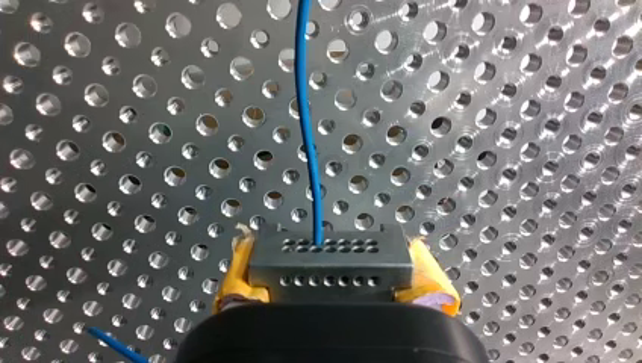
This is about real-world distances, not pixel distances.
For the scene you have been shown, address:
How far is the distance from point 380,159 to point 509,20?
0.254 feet

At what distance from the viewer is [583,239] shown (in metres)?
0.234

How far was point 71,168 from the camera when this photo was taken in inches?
7.80

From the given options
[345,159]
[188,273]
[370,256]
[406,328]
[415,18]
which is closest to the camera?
[406,328]

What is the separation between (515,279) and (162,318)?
0.184 metres

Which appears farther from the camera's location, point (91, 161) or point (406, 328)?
point (91, 161)

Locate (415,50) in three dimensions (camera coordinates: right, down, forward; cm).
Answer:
(3.8, -5.9, 18.9)

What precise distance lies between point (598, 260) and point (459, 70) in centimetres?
13.1

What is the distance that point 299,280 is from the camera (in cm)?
11.2

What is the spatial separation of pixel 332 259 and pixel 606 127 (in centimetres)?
16.7

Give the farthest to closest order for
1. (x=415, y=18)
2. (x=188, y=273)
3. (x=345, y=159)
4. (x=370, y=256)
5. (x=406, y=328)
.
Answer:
1. (x=188, y=273)
2. (x=345, y=159)
3. (x=415, y=18)
4. (x=370, y=256)
5. (x=406, y=328)

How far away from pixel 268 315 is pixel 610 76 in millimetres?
195

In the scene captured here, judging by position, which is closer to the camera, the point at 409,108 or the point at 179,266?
the point at 409,108

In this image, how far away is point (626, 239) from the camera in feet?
0.773

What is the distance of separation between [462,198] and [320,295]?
0.127 meters

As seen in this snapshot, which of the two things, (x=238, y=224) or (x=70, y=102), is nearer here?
(x=70, y=102)

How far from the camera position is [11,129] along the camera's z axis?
189 millimetres

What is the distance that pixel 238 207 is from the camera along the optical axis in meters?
0.214

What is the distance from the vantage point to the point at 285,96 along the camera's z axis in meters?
0.192

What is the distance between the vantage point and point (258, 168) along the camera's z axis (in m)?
0.205

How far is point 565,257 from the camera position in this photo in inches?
9.41

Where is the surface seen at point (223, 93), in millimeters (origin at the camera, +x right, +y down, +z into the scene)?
(-42, -42, 191)

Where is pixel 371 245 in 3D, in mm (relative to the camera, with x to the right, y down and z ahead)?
(13, 13, 118)
